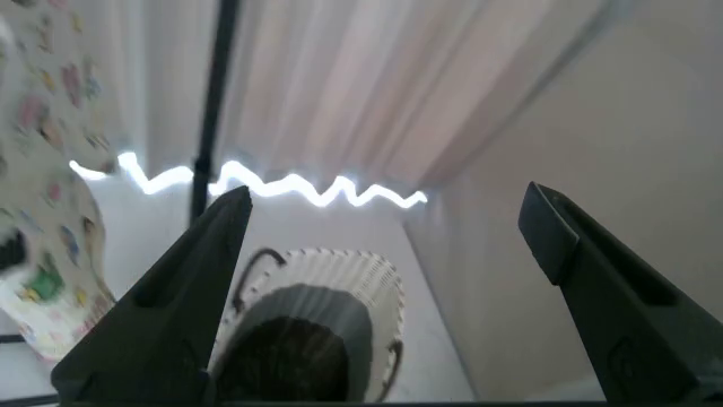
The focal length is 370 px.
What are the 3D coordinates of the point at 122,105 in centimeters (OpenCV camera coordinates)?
(-72.3, -29.9, 110.6)

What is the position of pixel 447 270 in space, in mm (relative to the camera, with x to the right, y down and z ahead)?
(339, 256, 1384)

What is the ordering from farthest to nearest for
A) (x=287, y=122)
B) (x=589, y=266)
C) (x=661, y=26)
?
(x=287, y=122)
(x=661, y=26)
(x=589, y=266)

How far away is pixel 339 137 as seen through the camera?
135.8 cm

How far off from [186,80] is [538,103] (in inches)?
42.83

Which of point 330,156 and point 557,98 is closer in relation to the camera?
point 557,98

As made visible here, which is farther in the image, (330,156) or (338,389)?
(330,156)

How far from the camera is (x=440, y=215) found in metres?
1.446

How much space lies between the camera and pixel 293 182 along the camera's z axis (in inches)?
59.34

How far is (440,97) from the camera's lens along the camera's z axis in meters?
1.247

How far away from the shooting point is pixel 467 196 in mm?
1349

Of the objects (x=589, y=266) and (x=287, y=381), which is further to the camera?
(x=287, y=381)

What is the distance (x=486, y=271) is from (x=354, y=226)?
54.8 cm

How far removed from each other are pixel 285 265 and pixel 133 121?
76.0 centimetres

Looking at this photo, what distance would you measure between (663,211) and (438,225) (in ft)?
2.372

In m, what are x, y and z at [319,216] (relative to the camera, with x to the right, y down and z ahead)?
(-0.158, 0.053, 1.471)

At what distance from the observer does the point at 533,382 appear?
3.521ft

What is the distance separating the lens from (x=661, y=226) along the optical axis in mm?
857

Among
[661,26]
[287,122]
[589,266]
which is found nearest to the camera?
[589,266]

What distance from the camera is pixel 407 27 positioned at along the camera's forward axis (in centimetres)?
103.1

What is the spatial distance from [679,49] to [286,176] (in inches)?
49.81

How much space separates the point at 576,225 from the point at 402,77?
3.550ft

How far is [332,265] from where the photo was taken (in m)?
0.874
